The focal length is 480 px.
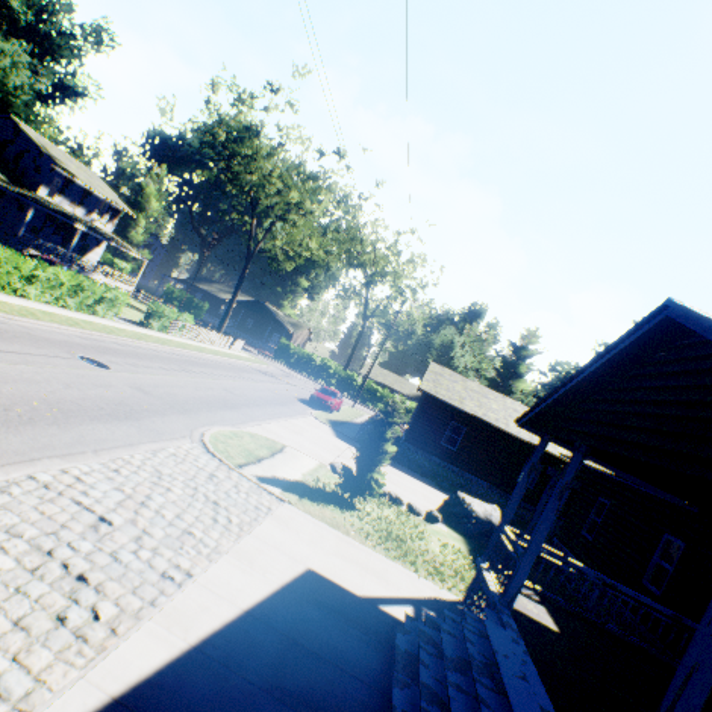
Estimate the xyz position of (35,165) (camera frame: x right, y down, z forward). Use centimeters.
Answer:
(-2708, -1598, 4039)

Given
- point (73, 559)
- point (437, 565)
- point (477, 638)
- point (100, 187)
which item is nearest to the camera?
point (73, 559)

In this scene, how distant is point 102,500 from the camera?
791 centimetres

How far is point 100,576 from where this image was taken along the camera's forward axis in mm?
6164

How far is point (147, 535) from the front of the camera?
7.64 meters

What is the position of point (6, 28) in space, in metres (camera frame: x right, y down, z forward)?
(-35.87, -33.56, 49.21)

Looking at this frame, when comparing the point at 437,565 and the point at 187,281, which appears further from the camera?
the point at 187,281

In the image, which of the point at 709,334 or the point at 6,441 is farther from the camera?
the point at 6,441

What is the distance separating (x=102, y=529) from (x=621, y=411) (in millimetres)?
8486

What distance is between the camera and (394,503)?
17.8 m

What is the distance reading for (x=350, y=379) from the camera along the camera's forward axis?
2518 inches

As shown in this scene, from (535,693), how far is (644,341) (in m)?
5.39

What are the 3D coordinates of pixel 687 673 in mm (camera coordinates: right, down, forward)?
(2934, 2826, 4350)

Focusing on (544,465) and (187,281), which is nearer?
(544,465)

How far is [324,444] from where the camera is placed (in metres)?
22.6

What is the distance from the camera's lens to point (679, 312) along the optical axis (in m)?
6.65

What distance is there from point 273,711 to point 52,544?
353 centimetres

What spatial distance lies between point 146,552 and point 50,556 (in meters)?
1.42

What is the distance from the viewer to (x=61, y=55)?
53.3 m

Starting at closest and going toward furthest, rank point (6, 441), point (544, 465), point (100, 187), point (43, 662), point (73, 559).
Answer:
point (43, 662)
point (73, 559)
point (6, 441)
point (544, 465)
point (100, 187)

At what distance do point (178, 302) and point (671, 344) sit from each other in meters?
67.4

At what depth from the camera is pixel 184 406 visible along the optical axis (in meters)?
16.9

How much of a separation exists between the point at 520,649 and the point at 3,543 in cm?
751
